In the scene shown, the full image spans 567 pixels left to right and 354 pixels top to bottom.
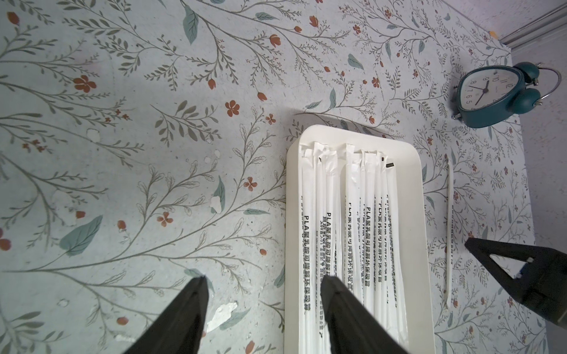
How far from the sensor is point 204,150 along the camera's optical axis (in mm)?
196

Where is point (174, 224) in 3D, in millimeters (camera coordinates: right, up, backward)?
(-88, -42, -179)

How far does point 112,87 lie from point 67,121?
4.2cm

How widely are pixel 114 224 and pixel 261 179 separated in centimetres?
13.4

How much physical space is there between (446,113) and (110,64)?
50.8cm

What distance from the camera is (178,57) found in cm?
19.7

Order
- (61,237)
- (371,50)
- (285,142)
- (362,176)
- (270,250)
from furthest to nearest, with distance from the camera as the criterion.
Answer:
1. (371,50)
2. (362,176)
3. (285,142)
4. (270,250)
5. (61,237)

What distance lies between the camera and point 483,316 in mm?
340

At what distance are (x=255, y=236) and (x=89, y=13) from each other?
0.791 feet

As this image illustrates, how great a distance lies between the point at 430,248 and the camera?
311 millimetres

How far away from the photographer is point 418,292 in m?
0.245

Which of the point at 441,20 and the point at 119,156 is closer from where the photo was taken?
the point at 119,156

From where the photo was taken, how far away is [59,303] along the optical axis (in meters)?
0.145

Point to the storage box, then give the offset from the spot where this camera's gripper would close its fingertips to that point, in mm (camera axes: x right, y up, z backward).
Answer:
(291, 214), offset (20, 11, -116)

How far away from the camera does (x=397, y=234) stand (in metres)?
0.269

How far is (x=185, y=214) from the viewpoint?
0.602 feet

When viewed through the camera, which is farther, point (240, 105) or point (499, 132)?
point (499, 132)

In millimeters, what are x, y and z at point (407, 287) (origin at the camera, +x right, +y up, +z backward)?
(174, -136, -255)
